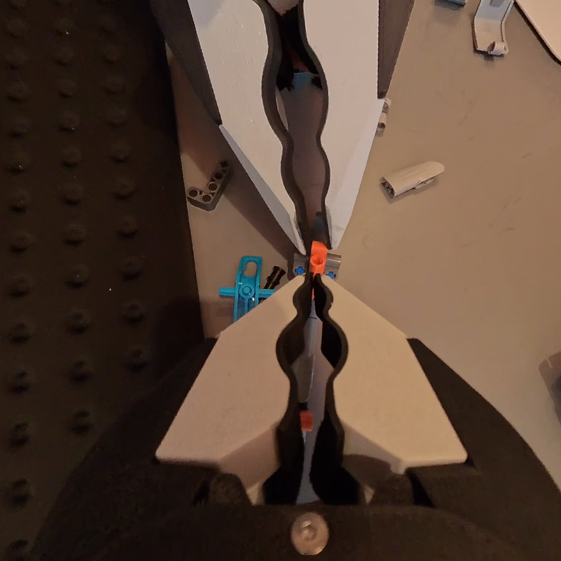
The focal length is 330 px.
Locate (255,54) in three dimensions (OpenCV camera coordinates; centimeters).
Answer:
(-0.8, -7.9, 12.6)

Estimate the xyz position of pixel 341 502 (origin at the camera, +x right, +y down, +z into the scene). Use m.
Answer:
(0.030, 0.108, 0.145)

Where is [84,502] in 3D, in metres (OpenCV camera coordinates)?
(-0.034, 0.039, 0.057)

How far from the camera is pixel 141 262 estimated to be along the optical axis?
0.166m

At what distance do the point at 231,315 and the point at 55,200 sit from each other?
101mm

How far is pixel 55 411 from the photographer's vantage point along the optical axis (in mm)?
143

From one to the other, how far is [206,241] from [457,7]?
0.269m

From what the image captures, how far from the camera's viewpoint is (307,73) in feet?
0.770

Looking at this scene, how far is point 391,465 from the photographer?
5.9 centimetres

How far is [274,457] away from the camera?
68 mm

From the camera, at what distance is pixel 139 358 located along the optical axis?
15.0cm

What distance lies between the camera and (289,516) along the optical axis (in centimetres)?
4.8

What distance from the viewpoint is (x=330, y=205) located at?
0.466 ft

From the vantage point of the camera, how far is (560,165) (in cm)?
21.2
